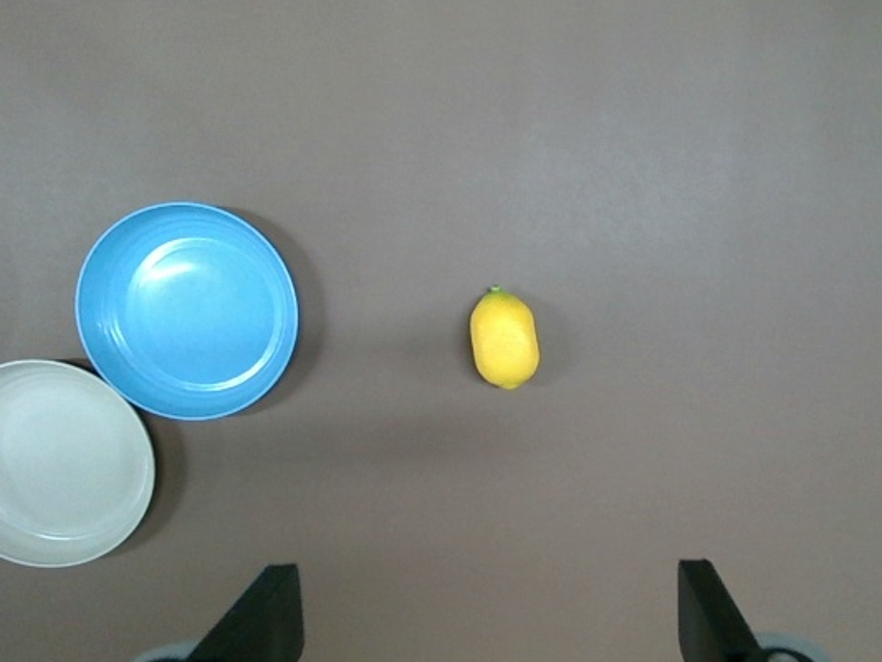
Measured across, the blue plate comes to 19.4 cm.
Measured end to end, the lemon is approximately 9.1 cm.
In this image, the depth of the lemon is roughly 54.8 cm.
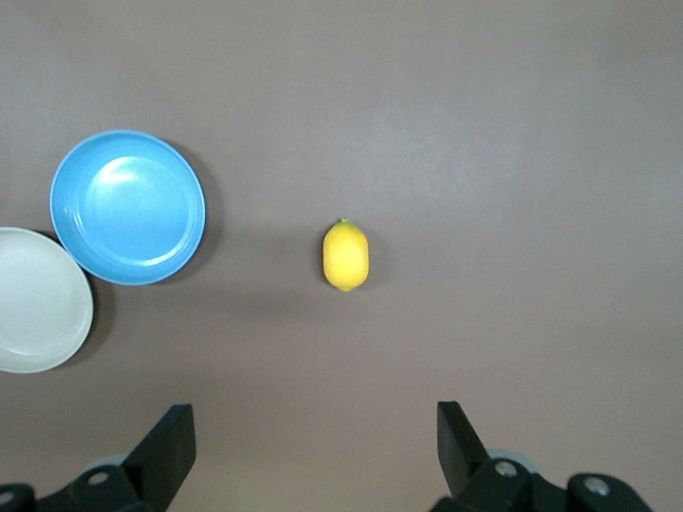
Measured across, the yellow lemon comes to 5.5 cm.
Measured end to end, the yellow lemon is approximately 9.1 cm.
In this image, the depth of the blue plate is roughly 54.3 cm.
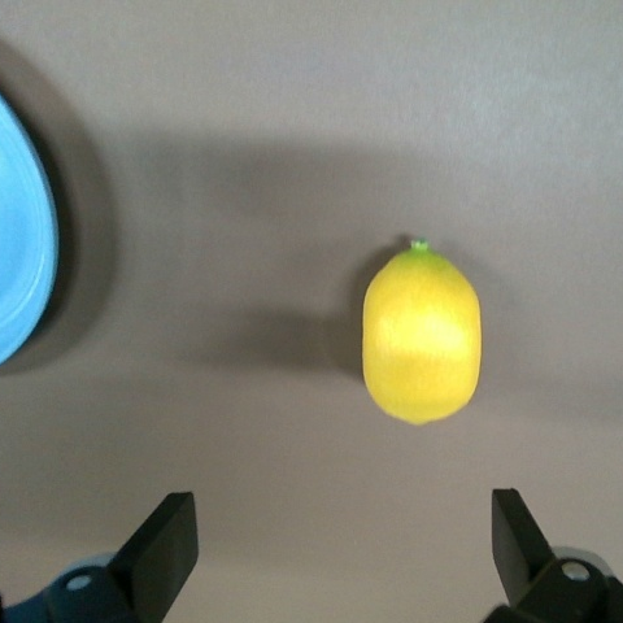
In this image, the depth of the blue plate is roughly 25.8 cm.
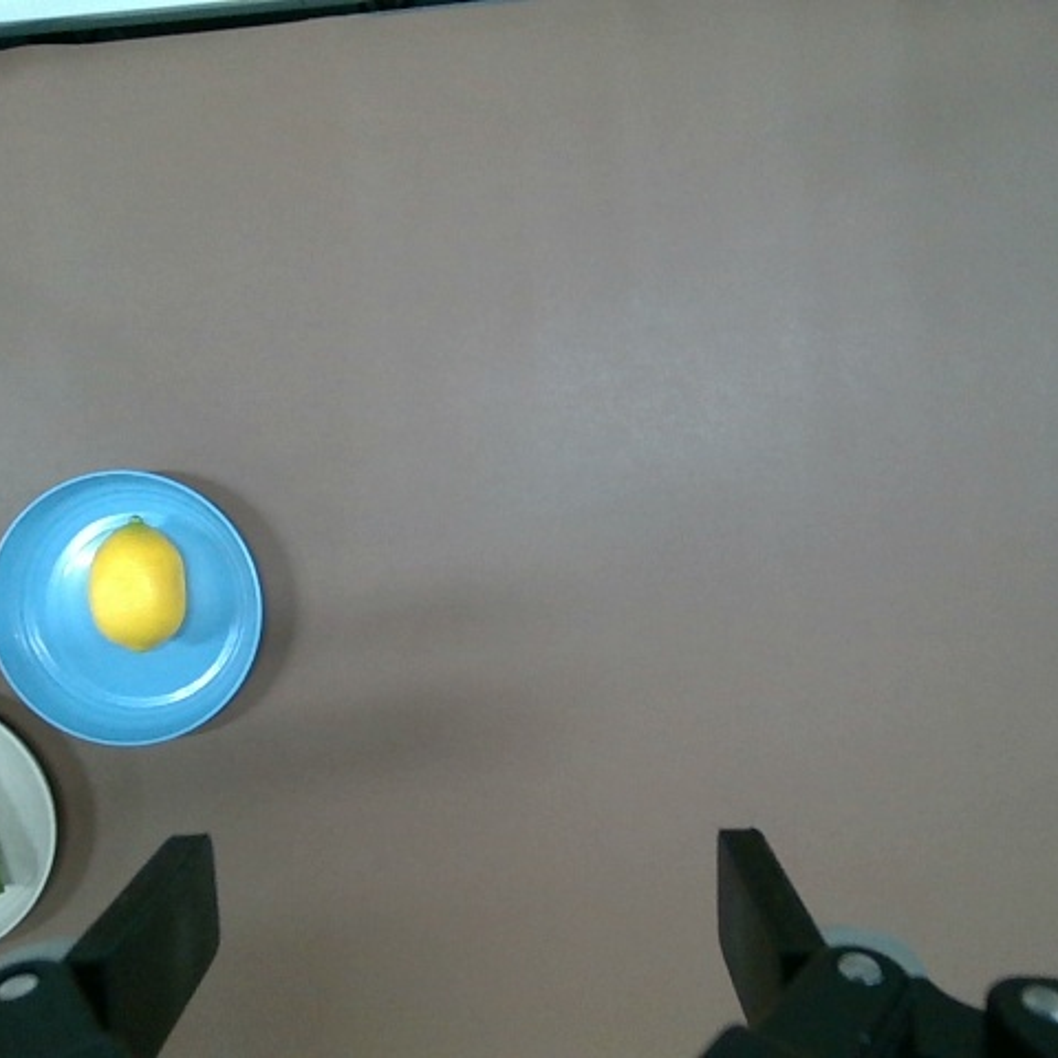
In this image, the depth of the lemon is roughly 56.7 cm.
